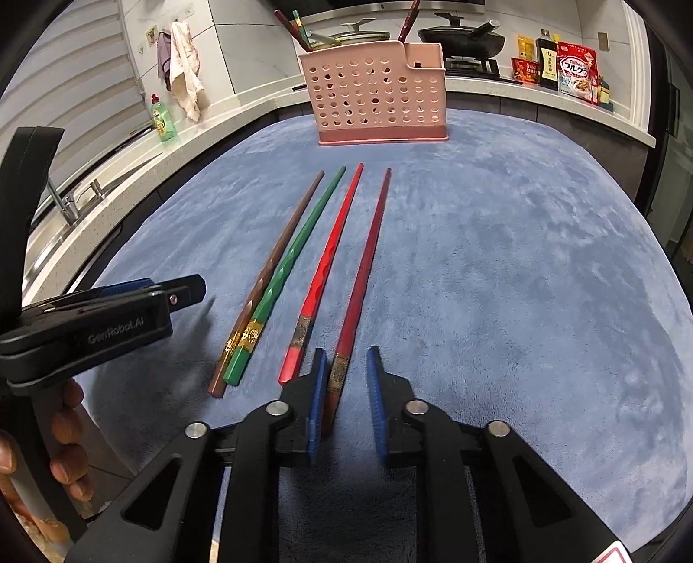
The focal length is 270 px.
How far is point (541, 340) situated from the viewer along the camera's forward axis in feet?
0.379

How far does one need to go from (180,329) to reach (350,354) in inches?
4.83

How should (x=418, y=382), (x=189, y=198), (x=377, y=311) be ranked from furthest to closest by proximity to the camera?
(x=189, y=198) > (x=377, y=311) > (x=418, y=382)

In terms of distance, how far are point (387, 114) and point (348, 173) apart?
121mm

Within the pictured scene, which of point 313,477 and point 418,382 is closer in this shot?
point 313,477

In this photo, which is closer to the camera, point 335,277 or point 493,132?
point 335,277

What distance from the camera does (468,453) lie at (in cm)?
6.3

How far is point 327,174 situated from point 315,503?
0.932 ft

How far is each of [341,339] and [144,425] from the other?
138 mm

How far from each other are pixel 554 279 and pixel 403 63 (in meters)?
0.291

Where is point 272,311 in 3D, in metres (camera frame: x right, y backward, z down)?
(-0.046, -0.159, 0.012)

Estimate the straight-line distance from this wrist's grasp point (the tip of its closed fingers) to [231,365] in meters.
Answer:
0.064

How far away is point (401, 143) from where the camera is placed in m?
0.313

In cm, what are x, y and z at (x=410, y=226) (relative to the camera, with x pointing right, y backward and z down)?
(4.6, -19.1, -4.8)

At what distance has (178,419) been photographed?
0.385ft

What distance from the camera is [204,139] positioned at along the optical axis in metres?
0.462

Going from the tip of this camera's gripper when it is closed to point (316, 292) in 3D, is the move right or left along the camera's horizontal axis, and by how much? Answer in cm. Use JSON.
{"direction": "left", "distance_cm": 2.0}

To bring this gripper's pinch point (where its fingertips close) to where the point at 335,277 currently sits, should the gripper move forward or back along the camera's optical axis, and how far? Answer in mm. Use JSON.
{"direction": "forward", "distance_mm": 39}

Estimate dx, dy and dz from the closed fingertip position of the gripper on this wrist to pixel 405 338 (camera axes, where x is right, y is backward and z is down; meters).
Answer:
(0.028, -0.004, -0.013)

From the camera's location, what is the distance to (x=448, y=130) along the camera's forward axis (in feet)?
1.106

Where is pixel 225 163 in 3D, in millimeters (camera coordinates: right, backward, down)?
(-215, -396, -224)

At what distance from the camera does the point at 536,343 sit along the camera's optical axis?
115 millimetres

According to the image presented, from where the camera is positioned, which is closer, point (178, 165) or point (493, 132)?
point (493, 132)

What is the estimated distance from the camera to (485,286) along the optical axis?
145 mm

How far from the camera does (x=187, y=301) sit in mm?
140

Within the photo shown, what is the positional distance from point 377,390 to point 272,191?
24.4 cm

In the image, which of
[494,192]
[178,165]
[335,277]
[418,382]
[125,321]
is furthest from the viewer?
[178,165]
